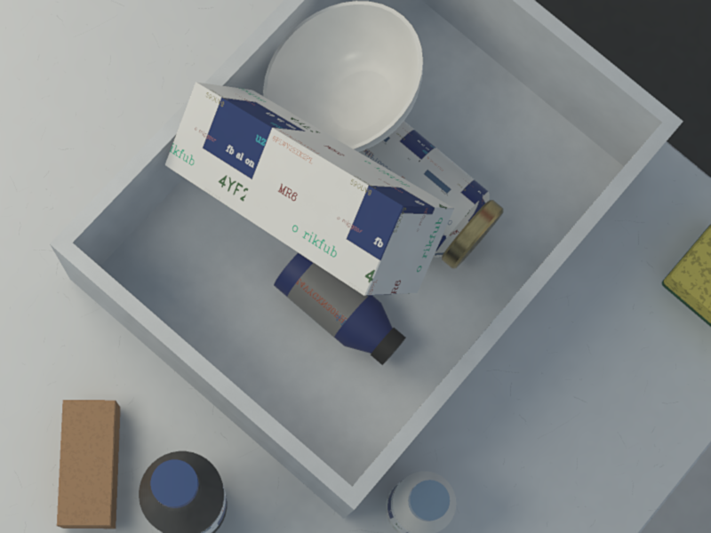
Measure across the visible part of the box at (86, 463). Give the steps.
Physical size ≈ 4.4 cm
Opposite edges: (60, 463), (117, 465)
Size in the image = sqrt((117 - 60)^2 + (465 - 463)^2) = 57 px
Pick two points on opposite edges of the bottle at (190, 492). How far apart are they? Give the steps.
Physical size ≈ 6.0 cm
Opposite edges: (139, 492), (225, 492)
Size in the image = 225 - 139 = 86 px
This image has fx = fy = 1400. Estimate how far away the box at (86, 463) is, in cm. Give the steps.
Depth = focal length * physical size / size in the image = 1400 * 4.4 / 57 = 108.1 cm
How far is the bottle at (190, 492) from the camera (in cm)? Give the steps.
Depth = focal length * physical size / size in the image = 1400 * 6.0 / 86 = 97.7 cm
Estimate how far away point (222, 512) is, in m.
1.042
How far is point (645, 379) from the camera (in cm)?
117.4
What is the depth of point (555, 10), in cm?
175.3
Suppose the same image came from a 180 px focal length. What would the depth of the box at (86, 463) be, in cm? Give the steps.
Depth = focal length * physical size / size in the image = 180 * 4.4 / 57 = 13.9 cm
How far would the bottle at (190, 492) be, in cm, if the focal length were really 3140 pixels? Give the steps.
Depth = focal length * physical size / size in the image = 3140 * 6.0 / 86 = 219.1 cm
